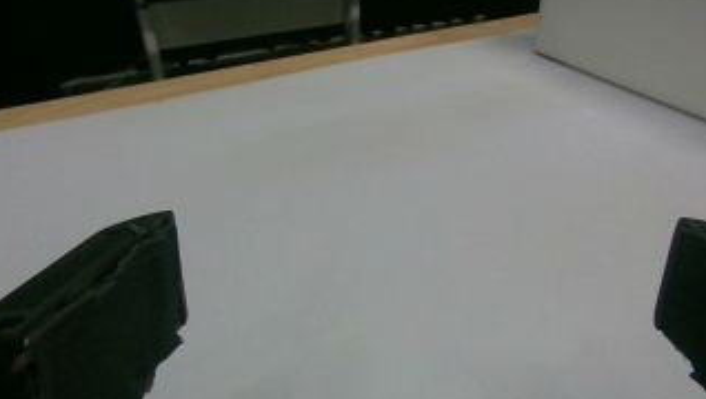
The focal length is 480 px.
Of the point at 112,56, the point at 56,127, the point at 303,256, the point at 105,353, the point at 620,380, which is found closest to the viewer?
the point at 105,353

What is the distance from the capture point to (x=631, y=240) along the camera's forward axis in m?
0.268

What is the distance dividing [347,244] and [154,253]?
190 mm

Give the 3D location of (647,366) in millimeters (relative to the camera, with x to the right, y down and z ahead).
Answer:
(128, 73, 200)

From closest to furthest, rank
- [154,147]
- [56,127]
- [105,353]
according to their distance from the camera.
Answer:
[105,353]
[154,147]
[56,127]

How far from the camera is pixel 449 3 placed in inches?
103.84

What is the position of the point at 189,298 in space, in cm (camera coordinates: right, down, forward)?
(-7.8, 4.8, 23.4)

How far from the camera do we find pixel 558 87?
0.443 m

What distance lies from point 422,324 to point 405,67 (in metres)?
0.326

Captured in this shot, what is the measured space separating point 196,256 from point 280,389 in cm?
9.6

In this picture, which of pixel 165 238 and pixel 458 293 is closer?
pixel 165 238

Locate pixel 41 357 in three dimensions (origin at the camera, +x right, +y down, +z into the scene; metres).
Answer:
(-0.036, 0.018, 0.056)

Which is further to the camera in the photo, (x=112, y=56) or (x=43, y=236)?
(x=112, y=56)

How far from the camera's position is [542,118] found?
0.390 m

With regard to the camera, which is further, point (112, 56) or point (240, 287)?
point (112, 56)

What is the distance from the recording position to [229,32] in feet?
5.737

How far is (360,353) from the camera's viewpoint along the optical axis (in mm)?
207

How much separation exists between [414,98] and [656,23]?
21.1 cm

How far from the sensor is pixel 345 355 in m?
0.206

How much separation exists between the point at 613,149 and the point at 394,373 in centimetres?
25.8

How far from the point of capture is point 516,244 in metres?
0.264

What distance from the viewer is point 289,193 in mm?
305

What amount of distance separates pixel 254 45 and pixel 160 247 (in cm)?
225.7
